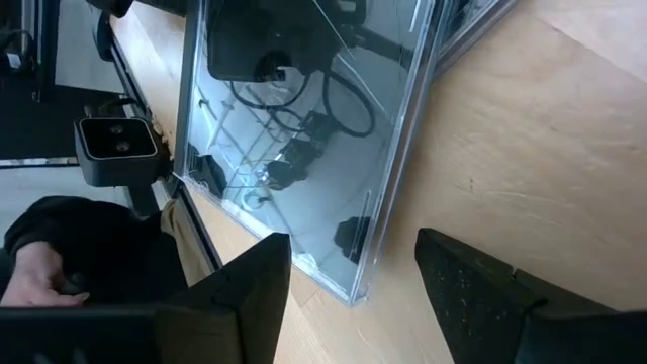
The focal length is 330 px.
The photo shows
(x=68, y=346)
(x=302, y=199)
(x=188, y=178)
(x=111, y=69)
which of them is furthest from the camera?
(x=111, y=69)

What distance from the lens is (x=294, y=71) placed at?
0.136 m

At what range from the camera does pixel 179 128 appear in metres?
0.200

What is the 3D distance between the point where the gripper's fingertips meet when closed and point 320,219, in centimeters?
2.7

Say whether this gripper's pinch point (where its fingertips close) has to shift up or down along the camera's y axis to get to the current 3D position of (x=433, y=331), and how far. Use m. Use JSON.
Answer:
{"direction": "down", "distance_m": 0.031}

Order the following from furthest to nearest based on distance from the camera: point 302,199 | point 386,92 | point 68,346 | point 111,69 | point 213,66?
point 111,69 > point 213,66 > point 302,199 > point 386,92 > point 68,346

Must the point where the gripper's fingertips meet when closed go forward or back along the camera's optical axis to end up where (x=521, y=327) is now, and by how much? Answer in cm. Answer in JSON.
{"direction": "back", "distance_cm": 4.9}

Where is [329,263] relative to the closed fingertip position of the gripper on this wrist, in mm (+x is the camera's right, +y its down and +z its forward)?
(-9, 13, 23)

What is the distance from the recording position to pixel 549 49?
8.6 centimetres

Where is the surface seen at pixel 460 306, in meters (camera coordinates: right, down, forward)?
(0.033, 0.030, 0.080)

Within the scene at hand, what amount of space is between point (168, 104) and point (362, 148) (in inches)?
6.97

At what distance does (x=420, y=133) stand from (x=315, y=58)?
5.1 centimetres

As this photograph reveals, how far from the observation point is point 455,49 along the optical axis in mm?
99

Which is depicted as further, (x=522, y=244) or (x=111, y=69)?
(x=111, y=69)

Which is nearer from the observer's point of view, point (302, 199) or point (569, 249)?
point (569, 249)

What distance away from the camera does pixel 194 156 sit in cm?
19.5

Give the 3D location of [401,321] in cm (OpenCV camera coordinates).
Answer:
(2.8, 4.9, 11.8)

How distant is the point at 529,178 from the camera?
9.0cm

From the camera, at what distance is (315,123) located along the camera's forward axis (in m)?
0.131

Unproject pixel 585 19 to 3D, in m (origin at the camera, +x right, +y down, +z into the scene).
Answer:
(0.065, -0.041, 0.081)

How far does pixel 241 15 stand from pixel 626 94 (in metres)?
0.150

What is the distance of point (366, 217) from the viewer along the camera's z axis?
0.119m

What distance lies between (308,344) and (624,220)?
0.409 feet

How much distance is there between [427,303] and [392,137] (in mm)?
58

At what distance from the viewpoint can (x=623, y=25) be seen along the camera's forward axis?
0.253ft

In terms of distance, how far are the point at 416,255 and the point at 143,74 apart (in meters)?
0.259
